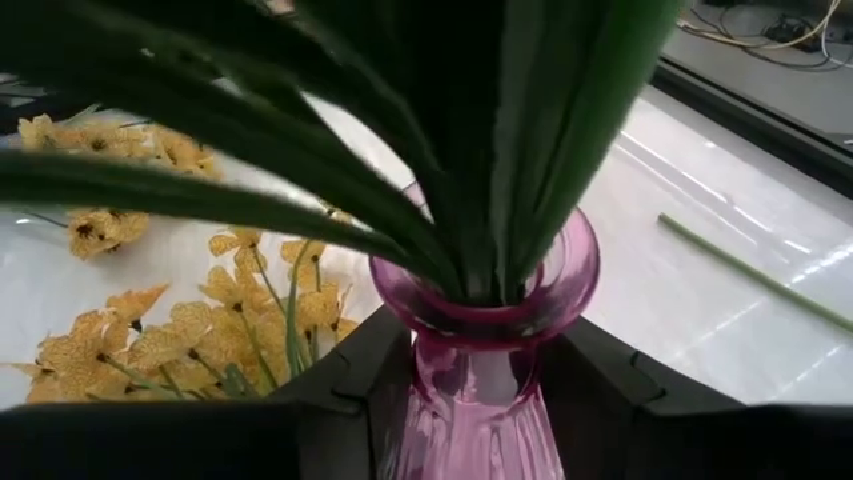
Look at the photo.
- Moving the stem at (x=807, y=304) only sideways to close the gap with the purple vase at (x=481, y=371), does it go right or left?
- left
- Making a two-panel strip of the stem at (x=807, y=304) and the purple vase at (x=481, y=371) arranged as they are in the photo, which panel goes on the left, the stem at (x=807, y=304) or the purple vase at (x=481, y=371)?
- the purple vase
